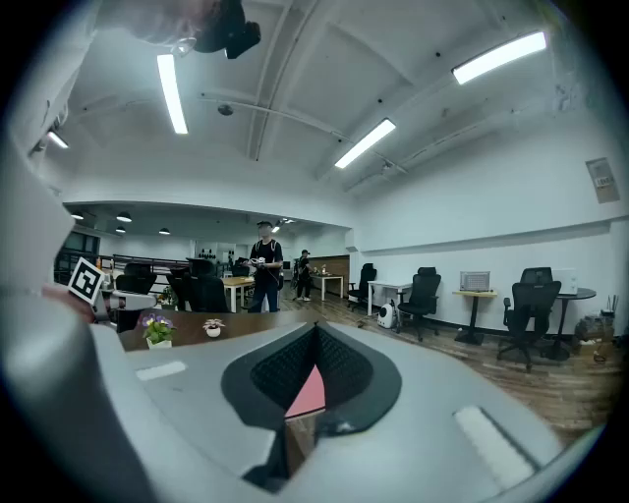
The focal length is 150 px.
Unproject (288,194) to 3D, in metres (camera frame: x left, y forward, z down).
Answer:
(0.656, 3.208, -1.224)

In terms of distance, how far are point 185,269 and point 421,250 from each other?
143.06 inches

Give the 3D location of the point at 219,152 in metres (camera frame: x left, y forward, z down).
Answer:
(2.082, 2.479, -2.027)

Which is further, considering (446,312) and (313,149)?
(313,149)

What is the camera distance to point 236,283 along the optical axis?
228.3 cm

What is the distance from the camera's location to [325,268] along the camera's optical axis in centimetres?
548.6

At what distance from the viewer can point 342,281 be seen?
15.217 ft

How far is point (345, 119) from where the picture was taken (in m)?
1.912

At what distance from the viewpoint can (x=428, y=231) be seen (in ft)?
7.580

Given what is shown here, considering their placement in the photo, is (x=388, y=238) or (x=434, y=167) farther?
(x=388, y=238)

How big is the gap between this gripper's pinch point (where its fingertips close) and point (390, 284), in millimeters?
2828

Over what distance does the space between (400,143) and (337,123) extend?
1189mm

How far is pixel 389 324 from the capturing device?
2.187 m

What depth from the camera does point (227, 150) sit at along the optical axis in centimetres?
255.5

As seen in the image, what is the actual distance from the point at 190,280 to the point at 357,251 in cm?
370.3

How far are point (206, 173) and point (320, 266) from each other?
15.597ft

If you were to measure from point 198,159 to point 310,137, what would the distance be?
7.695ft

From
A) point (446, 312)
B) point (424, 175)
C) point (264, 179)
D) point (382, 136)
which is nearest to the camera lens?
point (382, 136)

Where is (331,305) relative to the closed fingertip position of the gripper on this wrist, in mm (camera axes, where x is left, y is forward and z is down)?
(-397, 3706, 1501)

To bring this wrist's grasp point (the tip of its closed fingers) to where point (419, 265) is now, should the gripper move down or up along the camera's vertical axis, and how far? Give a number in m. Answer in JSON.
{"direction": "down", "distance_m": 0.298}

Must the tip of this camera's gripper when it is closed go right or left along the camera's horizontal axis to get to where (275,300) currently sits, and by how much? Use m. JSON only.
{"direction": "left", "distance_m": 0.644}

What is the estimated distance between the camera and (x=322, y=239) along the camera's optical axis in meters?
5.680

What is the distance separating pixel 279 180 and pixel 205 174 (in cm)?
158.7

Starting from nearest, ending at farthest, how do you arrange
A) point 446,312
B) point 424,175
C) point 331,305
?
point 446,312
point 424,175
point 331,305

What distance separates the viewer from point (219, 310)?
1.112 meters

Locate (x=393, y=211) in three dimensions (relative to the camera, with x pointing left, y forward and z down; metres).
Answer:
(-1.675, 2.974, -0.790)

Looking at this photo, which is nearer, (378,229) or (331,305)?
(378,229)
